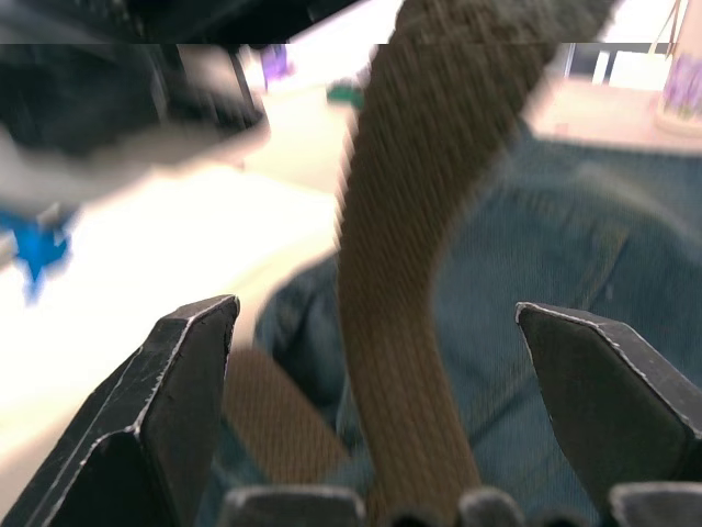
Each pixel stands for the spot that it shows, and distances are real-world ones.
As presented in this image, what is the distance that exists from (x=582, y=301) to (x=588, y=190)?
0.079 metres

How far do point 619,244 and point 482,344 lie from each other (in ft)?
0.342

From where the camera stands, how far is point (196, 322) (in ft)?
0.256

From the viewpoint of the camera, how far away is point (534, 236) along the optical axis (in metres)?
0.273

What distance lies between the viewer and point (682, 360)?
0.685ft

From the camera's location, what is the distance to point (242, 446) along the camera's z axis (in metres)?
0.182

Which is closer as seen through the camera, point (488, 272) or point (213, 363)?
point (213, 363)

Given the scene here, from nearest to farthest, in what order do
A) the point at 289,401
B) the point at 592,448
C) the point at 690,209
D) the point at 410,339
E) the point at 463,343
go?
1. the point at 592,448
2. the point at 410,339
3. the point at 289,401
4. the point at 463,343
5. the point at 690,209

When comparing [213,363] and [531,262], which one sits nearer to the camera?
[213,363]

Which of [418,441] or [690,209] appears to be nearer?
[418,441]

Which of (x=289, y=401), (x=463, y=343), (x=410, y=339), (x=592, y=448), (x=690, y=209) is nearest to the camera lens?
(x=592, y=448)

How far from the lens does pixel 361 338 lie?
0.103 m

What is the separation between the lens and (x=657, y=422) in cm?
6.1

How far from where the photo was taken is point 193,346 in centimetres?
7.3

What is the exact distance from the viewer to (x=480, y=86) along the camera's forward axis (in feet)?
0.248

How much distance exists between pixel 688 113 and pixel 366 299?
460 mm

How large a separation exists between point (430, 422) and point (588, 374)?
1.62 inches

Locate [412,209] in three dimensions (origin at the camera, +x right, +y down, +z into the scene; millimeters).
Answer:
(13, -11, 89)

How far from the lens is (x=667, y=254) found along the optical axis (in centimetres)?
24.0

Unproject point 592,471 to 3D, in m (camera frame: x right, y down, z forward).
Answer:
(0.043, 0.037, 0.075)

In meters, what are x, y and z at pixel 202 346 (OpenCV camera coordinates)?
(-0.027, 0.015, 0.077)

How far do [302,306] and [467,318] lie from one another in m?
0.098

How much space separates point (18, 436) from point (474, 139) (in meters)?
0.262
